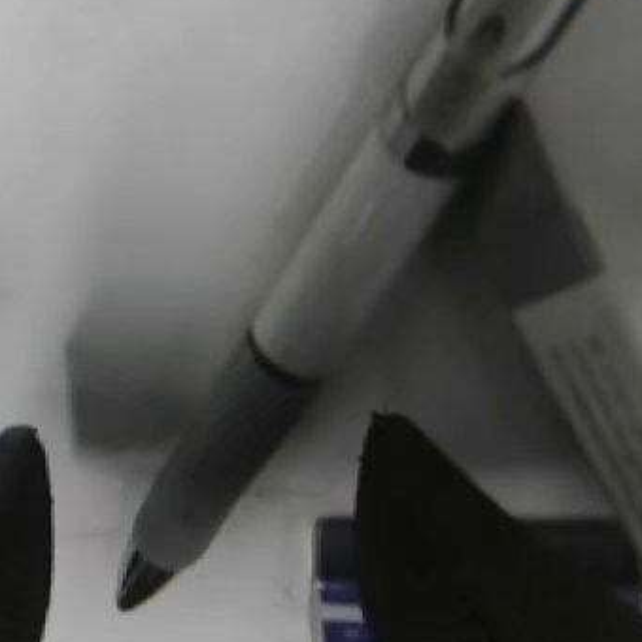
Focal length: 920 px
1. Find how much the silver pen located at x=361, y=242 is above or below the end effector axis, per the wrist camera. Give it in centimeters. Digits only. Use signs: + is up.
3.5
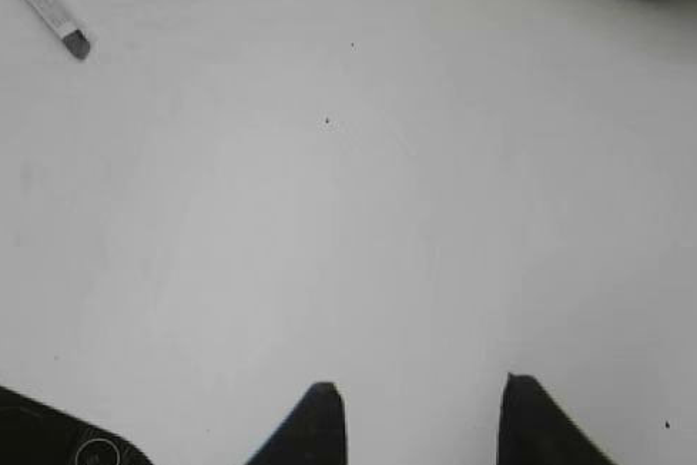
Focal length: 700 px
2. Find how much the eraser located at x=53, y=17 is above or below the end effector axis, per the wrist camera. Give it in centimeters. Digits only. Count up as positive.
5.1
